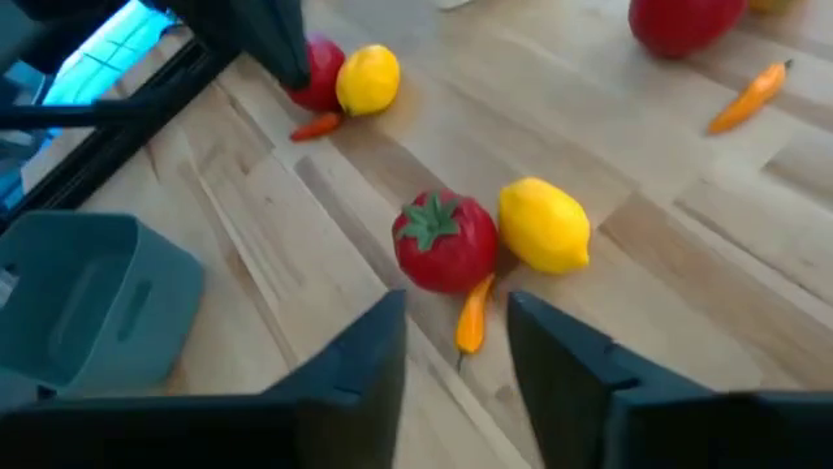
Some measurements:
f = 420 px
**Question:** Which object is more distant from the gripper's fingertips, the yellow fruit at (542, 216) or the small orange pepper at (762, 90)?
**Answer:** the small orange pepper

**Question:** is the red fruit at (444, 229) within 6 centimeters of the gripper fingertips, measured straight-line?
**Answer:** no

